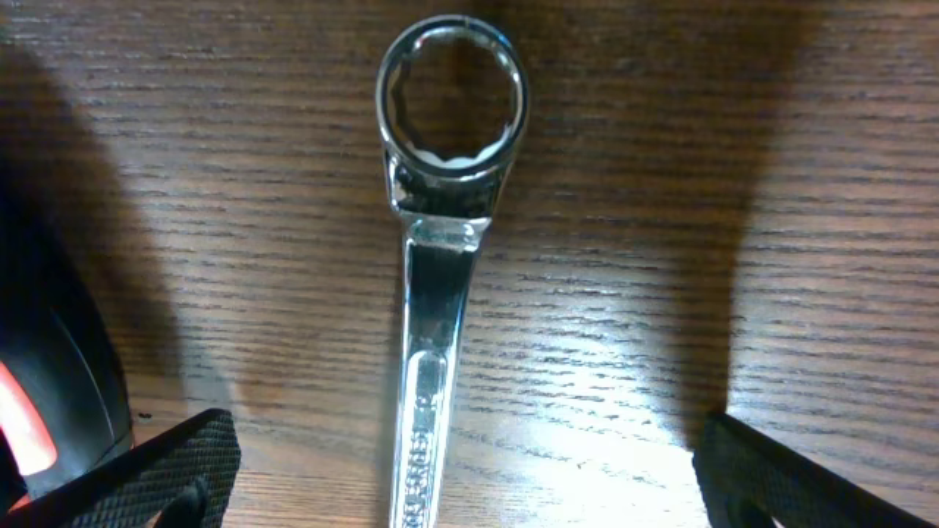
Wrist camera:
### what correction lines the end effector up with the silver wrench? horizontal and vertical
0.3 cm left / 5.2 cm up

